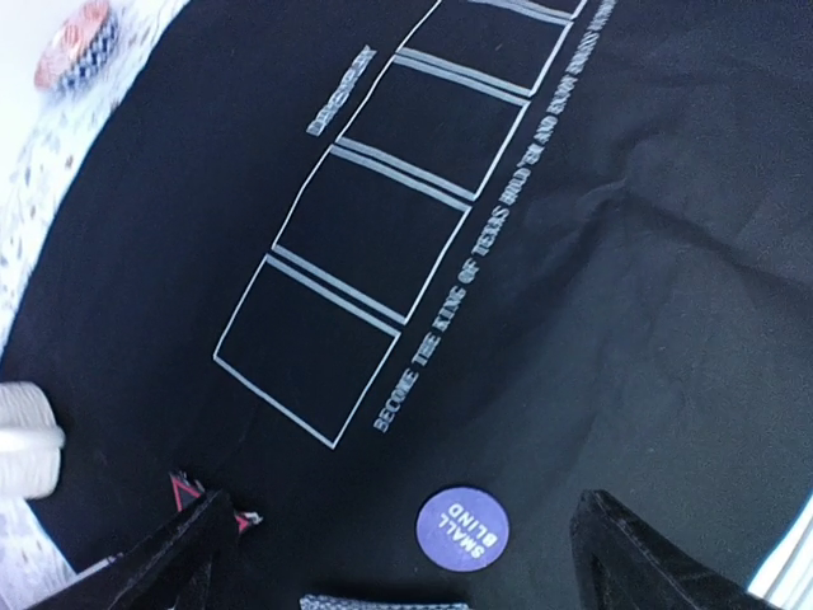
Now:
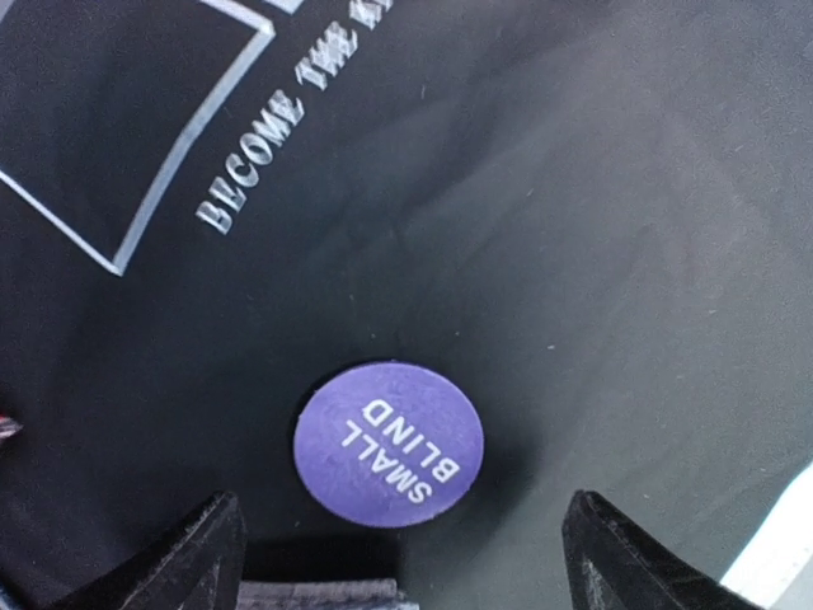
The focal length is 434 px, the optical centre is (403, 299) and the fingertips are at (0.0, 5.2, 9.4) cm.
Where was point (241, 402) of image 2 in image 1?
[392, 506]
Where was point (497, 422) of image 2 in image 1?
[515, 519]
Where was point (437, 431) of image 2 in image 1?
[484, 519]
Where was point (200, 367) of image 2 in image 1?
[371, 490]
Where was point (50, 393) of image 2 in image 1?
[285, 500]
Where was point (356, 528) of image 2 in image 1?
[446, 572]
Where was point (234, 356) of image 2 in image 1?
[389, 485]
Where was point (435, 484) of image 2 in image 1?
[485, 547]
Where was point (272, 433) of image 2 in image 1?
[406, 522]
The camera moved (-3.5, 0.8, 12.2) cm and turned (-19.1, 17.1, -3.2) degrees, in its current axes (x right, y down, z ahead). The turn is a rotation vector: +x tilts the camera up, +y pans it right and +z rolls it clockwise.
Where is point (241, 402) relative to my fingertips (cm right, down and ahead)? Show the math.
Match in image 1: (392, 506)
Lens distortion: too large to triangulate
Estimated depth: about 9.8 cm
Right of the camera: about -3.9 cm
Down from the camera: about 2.5 cm
From the fingertips = (right, down, depth) - fingertips = (-3.9, 2.5, 9.8) - (0.0, 5.2, 9.4) = (-3.9, -2.7, 0.4) cm
If I closed now, would that point be between the fingertips? no
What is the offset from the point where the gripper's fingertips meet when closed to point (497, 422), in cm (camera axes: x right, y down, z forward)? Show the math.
Match in image 1: (515, 519)
Lens distortion: too large to triangulate
Estimated depth: about 10.6 cm
Right of the camera = (x - centre x) * depth / focal length = (497 - 403) * 10.6 / 434 = 2.3 cm
Down from the camera = (y - centre y) * depth / focal length = (422 - 299) * 10.6 / 434 = 3.0 cm
From the fingertips = (right, down, depth) - fingertips = (2.3, 3.0, 10.6) - (0.0, 5.2, 9.4) = (2.3, -2.2, 1.2) cm
If I closed now, would that point be between the fingertips? no
